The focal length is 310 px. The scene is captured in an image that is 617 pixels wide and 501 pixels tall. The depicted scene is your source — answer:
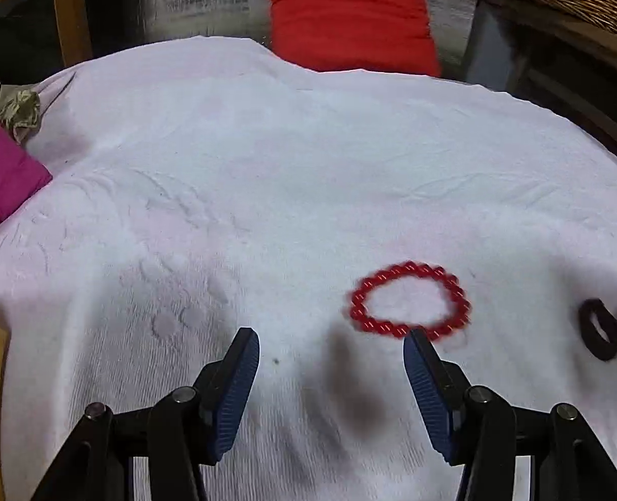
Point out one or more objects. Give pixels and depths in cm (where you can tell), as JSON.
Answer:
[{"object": "red cushion", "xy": [350, 13], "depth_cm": 54.4}, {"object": "white textured bedspread", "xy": [278, 170], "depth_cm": 25.1}, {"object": "red beaded bracelet", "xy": [409, 301]}]

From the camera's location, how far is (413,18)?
1.848ft

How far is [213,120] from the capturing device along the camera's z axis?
0.34 m

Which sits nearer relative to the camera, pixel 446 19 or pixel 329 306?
pixel 329 306

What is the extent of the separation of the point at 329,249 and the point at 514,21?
36.70 inches

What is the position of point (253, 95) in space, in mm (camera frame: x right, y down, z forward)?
(-71, -193, 353)

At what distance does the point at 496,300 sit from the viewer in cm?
16.6

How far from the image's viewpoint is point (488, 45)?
742mm

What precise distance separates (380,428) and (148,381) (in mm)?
118

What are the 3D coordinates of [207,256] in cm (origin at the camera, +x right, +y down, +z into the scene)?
(-6.4, 0.4, 19.1)

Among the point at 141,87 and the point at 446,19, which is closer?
the point at 141,87

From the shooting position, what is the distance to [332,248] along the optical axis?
7.66 inches

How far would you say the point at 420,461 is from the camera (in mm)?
112

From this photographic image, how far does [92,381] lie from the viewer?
130 mm

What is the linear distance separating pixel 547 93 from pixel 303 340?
1088 mm

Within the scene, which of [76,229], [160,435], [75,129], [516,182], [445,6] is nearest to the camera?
[160,435]

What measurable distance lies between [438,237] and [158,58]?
478mm

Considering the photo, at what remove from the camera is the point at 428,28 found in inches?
22.99
